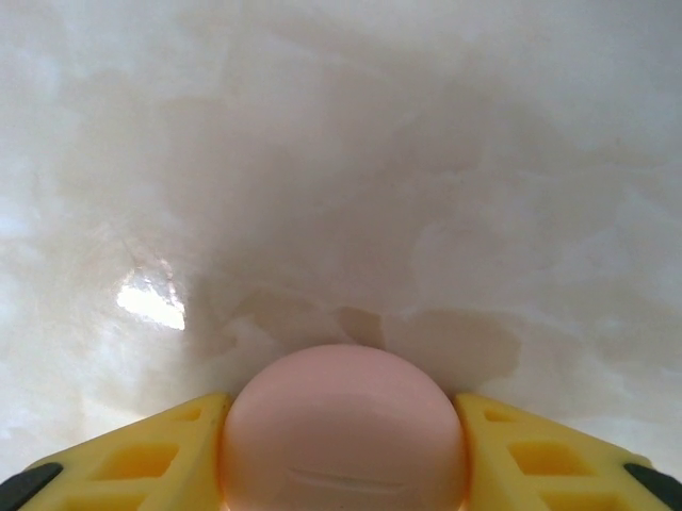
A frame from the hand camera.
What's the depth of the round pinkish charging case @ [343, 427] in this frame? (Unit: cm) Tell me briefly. 7.3cm from the camera.
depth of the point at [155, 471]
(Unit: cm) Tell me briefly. 6.9cm.
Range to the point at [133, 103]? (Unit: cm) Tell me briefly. Its depth is about 7.4cm.
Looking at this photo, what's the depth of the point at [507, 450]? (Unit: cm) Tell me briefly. Maybe 6.8cm.
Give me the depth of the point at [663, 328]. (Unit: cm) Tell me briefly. Around 8.6cm.
